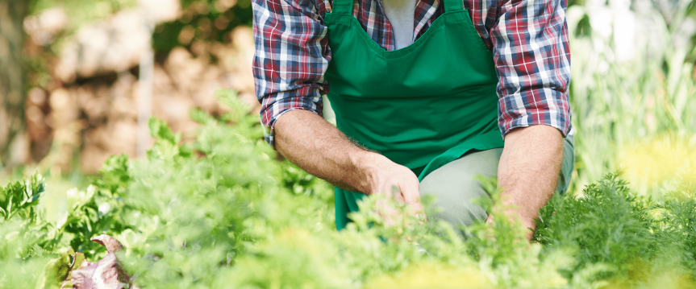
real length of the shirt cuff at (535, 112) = 0.14 m
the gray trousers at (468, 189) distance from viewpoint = 1.19 m
